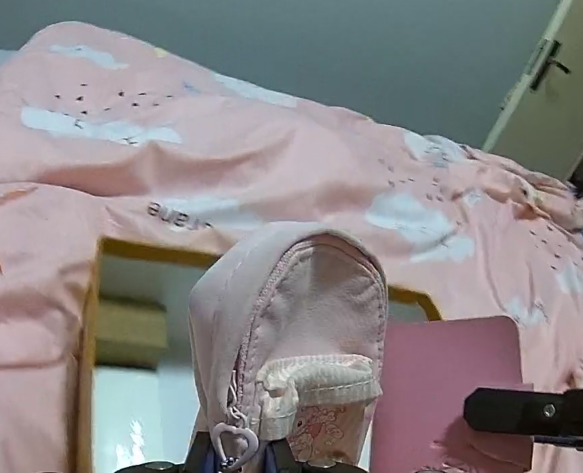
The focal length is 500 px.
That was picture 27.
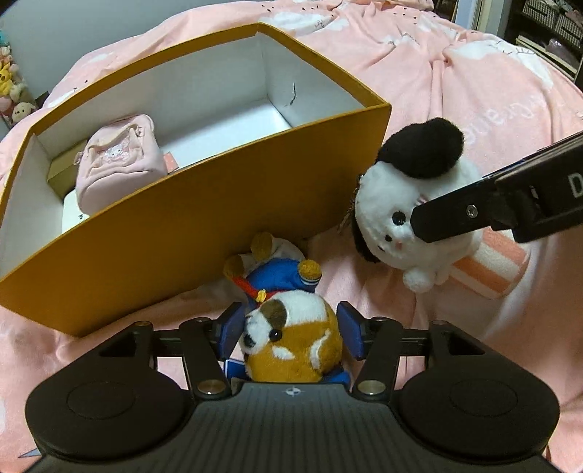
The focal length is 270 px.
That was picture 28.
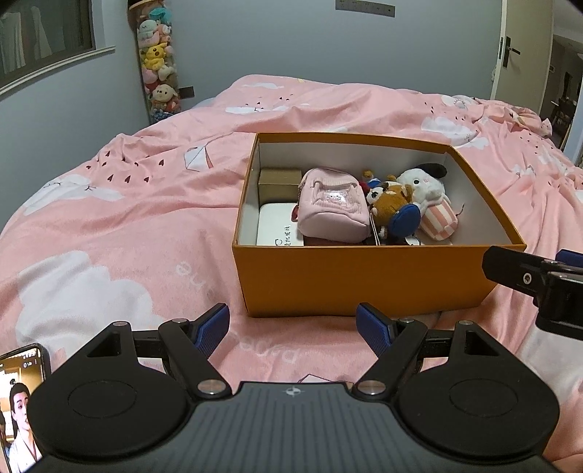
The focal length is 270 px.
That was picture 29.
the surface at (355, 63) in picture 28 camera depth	37.0 centimeters
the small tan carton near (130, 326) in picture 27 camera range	36.2 centimeters
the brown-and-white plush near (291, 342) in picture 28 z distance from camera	13.7 centimeters
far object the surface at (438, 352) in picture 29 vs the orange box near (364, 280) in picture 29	The orange box near (364, 280) in picture 29
